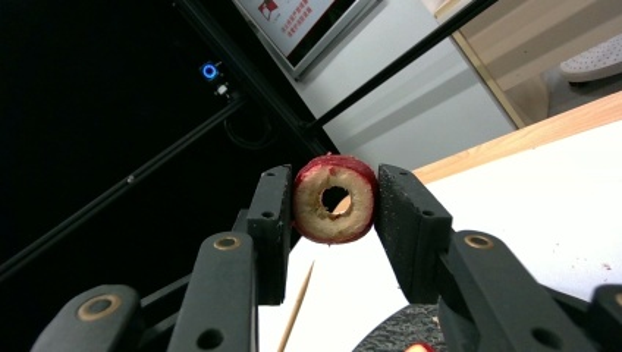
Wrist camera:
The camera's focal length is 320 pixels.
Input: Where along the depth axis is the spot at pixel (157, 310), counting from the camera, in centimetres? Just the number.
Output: 6.4
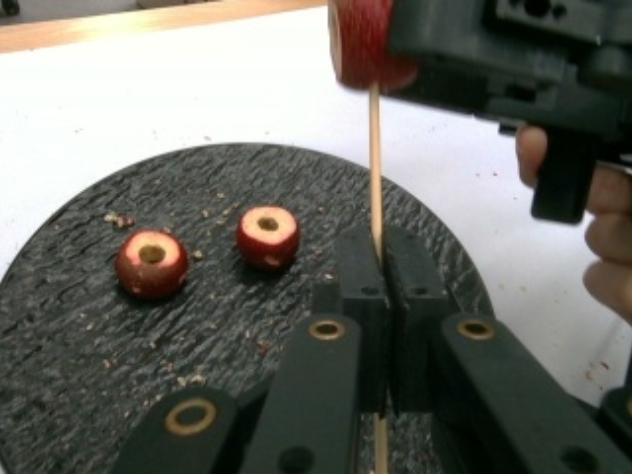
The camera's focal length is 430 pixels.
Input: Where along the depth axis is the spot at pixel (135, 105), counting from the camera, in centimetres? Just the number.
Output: 30.7
